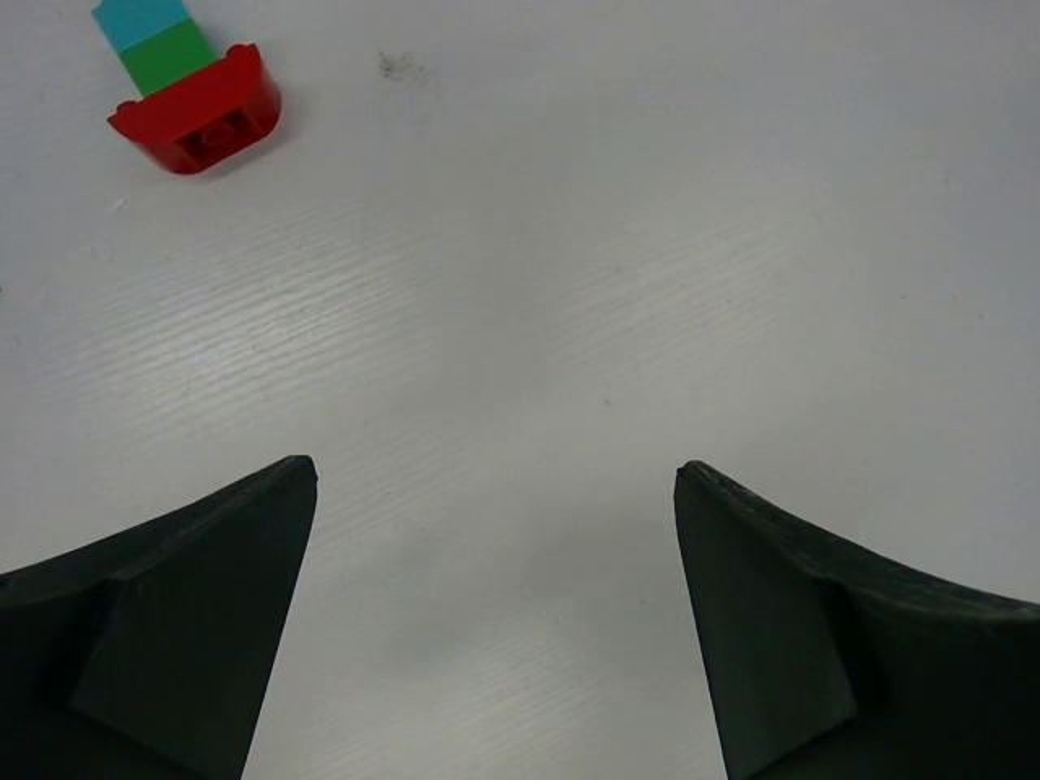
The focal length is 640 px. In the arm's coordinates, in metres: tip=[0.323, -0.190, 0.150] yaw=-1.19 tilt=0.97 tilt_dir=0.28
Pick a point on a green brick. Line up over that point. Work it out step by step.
Green brick: at (171, 56)
Where the gripper would land: (459, 461)
Gap right in the image ≈ -0.115 m
Gap up in the image ≈ 0.155 m
Image right, in the arm's axes = (cos(yaw), sin(yaw)) = (cos(-1.19), sin(-1.19)) = (0.372, -0.928)
Image up, in the arm's axes = (-sin(yaw), cos(yaw)) = (0.928, 0.372)
Move = gap right · image right + gap up · image up = -0.115 · (0.372, -0.928) + 0.155 · (0.928, 0.372) = (0.101, 0.164) m
Target = tip + move = (0.323, -0.190) + (0.101, 0.164) = (0.424, -0.026) m
Length of the move = √(0.101² + 0.164²) = 0.193 m
Lined up already (within 0.02 m)? 0.193 ≥ 0.02, so no
